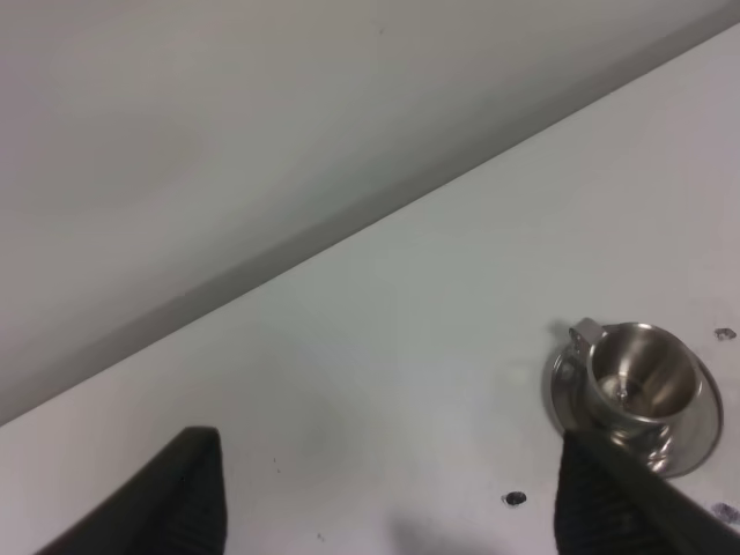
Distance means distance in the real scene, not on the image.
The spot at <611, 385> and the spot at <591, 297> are 7 centimeters apart.
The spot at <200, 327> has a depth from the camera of 44 centimeters.
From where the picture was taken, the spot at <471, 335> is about 44 centimeters away.
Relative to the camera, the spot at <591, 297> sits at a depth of 45 centimeters.
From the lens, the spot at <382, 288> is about 46 centimeters away.
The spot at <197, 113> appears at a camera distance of 40 centimeters.
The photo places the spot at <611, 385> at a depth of 41 centimeters.
